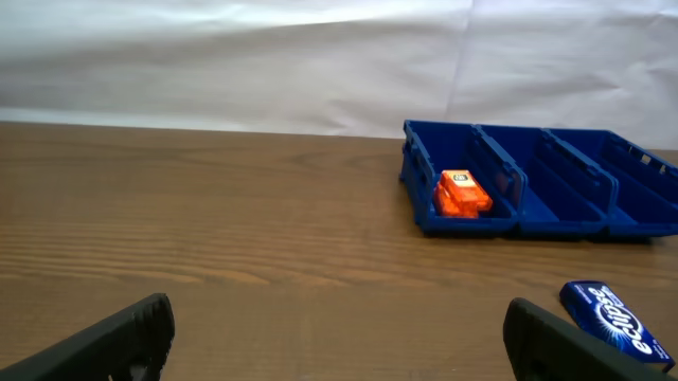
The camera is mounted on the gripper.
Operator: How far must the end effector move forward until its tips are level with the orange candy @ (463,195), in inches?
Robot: Counting only the direction the gripper points, the orange candy @ (463,195) is ahead of the jaw tips by 10.9 in.
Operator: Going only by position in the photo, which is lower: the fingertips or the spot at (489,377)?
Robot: The spot at (489,377) is lower in the photo.
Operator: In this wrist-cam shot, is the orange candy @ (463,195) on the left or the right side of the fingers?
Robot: Horizontally, the orange candy @ (463,195) is offset from the gripper to the right.
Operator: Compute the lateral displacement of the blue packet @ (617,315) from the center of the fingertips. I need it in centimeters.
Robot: With respect to the gripper tips, the lateral displacement of the blue packet @ (617,315) is 22.1 cm to the right.
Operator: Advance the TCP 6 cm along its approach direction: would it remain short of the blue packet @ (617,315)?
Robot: yes
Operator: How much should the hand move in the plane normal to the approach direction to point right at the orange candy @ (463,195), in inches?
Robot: In the gripper frame, pointing the fingers straight at the orange candy @ (463,195) calls for a shift of 5.1 in to the right and 3.9 in down.
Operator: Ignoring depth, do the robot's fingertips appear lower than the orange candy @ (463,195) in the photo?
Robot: Yes.
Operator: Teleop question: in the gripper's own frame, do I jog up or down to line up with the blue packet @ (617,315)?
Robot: To aim directly at the blue packet @ (617,315), the end effector must shift, in its own frame, down.
